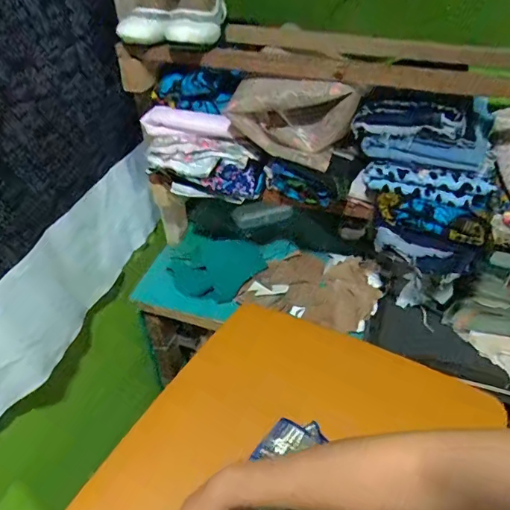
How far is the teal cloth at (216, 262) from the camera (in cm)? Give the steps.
Opposite edges: (169, 250), (262, 270)
Physical size ≈ 22.0 cm
Size in pixels = √((262 - 169)² + (270 - 250)²) = 95 px
Focal length ≈ 460 px
Distance = focal length × physical size / size in pixels = 460 × 22.0 / 95 = 106.5 cm
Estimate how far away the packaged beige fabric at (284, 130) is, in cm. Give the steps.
Opposite edges: (232, 96), (347, 132)
Physical size ≈ 20.2 cm
Size in pixels = √((347 - 232)² + (132 - 96)²) = 121 px
Distance = focal length × physical size / size in pixels = 460 × 20.2 / 121 = 76.8 cm
